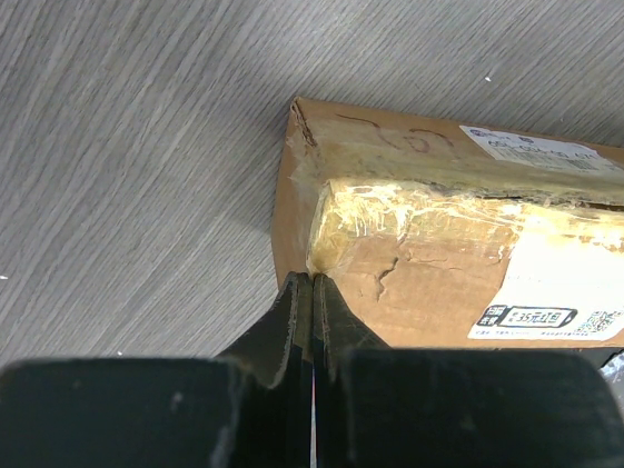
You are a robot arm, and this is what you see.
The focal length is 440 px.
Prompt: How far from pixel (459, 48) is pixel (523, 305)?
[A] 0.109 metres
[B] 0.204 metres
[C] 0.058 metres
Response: [A]

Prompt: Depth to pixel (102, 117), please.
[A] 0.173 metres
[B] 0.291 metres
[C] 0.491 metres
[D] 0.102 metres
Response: [A]

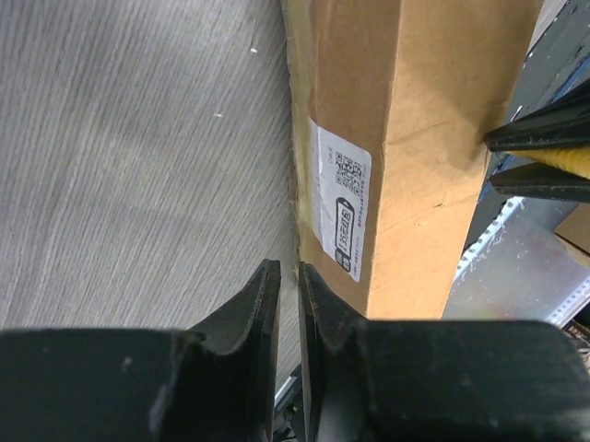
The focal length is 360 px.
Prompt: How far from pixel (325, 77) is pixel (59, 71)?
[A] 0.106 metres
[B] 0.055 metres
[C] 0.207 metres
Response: [A]

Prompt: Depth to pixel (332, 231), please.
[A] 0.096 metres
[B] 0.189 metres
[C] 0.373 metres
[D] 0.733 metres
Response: [B]

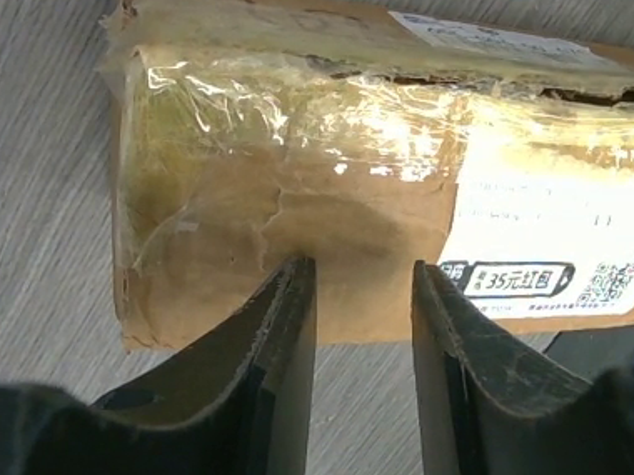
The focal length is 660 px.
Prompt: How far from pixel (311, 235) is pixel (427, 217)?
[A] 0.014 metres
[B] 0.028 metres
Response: [B]

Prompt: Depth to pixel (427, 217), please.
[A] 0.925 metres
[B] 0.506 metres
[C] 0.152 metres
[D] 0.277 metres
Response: [C]

